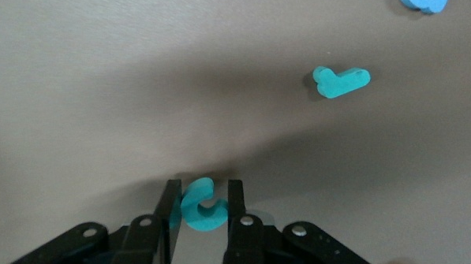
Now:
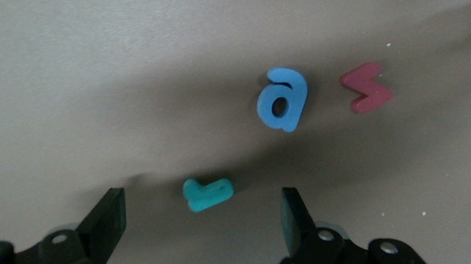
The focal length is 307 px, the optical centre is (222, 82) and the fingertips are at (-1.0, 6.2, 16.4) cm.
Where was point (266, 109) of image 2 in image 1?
out of view
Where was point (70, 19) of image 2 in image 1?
out of view
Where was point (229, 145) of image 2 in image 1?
[365, 30]
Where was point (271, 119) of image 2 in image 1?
out of view
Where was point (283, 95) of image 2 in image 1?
out of view
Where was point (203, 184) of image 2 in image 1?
[337, 72]
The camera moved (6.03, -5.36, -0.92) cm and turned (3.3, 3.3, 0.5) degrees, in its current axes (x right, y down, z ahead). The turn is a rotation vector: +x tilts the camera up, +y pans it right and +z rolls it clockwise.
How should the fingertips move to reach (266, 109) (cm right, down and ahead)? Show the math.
Match in image 1: out of view, so can't triangulate
Depth by eye ≈ 16.3 cm
Right of the camera = (x − centre x) × depth / focal length = (266 − 222) × 16.3 / 307 = 2.3 cm
Down from the camera = (y − centre y) × depth / focal length = (109 − 82) × 16.3 / 307 = 1.4 cm
From the fingertips = (right, down, depth) − fingertips = (2.3, 1.4, 16.3) − (-1.0, 6.2, 16.4) = (3.3, -4.8, -0.1) cm
Between the fingers? no
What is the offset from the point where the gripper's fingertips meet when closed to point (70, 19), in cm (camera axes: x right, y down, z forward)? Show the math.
Match in image 1: out of view, so can't triangulate
Depth by eye ≈ 15.7 cm
Right of the camera = (x − centre x) × depth / focal length = (70 − 222) × 15.7 / 307 = -7.8 cm
Down from the camera = (y − centre y) × depth / focal length = (19 − 82) × 15.7 / 307 = -3.2 cm
From the fingertips = (right, down, depth) − fingertips = (-7.8, -3.2, 15.7) − (-1.0, 6.2, 16.4) = (-6.8, -9.4, -0.7) cm
Between the fingers? no
